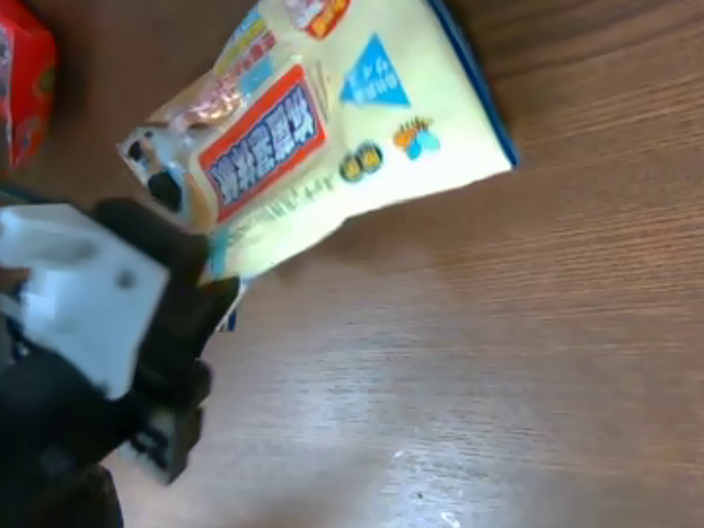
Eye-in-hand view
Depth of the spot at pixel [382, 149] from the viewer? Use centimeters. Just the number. 27.2
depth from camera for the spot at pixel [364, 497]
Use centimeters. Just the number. 39.1
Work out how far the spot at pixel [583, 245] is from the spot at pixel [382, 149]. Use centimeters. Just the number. 9.4
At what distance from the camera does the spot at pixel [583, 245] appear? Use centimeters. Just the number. 25.7
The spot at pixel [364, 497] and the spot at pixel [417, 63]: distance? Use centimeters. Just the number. 26.3
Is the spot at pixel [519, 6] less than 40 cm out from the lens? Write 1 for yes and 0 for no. 1
